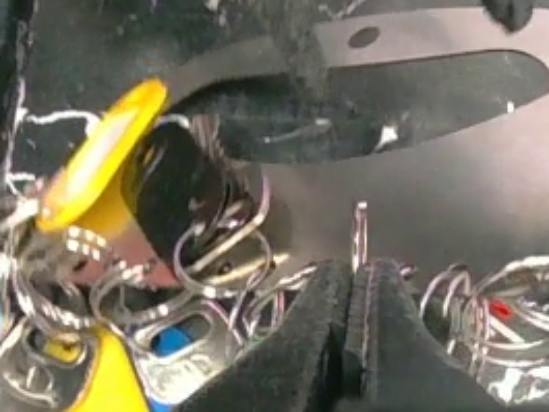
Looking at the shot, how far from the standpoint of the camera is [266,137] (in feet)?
0.775

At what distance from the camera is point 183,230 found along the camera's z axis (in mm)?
214

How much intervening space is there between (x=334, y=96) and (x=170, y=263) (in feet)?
0.209

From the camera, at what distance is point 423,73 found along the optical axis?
23.7cm

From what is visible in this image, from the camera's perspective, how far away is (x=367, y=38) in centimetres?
24.3

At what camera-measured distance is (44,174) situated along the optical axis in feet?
0.784

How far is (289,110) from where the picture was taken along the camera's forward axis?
238 mm

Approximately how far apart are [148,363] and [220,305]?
0.021m

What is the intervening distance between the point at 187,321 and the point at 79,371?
27 millimetres

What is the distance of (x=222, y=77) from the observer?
0.794ft

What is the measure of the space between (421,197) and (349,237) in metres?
0.021

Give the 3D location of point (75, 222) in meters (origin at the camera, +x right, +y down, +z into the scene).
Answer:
(-0.044, 0.004, 0.213)

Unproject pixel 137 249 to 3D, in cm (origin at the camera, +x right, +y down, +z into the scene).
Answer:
(-3.0, 1.0, 21.3)

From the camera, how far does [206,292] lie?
207 millimetres

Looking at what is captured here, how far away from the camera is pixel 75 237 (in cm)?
21.2

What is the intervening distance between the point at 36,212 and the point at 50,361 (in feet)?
0.114

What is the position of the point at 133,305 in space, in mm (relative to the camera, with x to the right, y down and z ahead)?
(-31, 23, 214)
